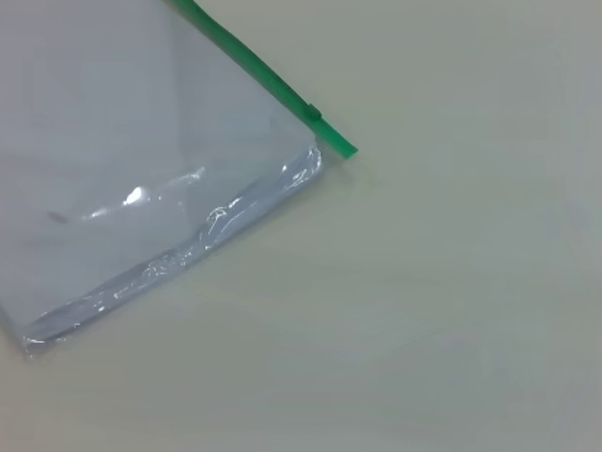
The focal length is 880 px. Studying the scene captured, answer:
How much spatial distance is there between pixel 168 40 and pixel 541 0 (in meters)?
0.252

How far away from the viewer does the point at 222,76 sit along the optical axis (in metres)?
0.566

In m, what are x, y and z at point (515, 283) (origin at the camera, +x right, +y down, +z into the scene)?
(0.119, 0.032, 0.486)

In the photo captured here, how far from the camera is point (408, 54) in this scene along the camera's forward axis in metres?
0.579

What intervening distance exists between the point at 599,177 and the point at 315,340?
0.671 feet

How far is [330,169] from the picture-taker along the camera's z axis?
52.7 cm

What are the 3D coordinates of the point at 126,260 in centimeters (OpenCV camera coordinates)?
(-9.6, 1.9, 49.4)

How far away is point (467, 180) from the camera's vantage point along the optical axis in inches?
20.67

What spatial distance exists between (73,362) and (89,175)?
119 mm

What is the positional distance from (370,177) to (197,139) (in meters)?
0.107

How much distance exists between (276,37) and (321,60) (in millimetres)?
35

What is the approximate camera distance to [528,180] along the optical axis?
20.72 inches

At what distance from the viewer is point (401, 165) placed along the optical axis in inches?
20.87

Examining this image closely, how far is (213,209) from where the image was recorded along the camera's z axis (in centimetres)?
51.2

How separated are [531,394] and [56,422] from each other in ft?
0.785

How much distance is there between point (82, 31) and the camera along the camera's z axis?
0.581 m

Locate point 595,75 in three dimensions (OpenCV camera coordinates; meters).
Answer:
(0.191, -0.098, 0.574)

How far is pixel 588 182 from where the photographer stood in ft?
1.726
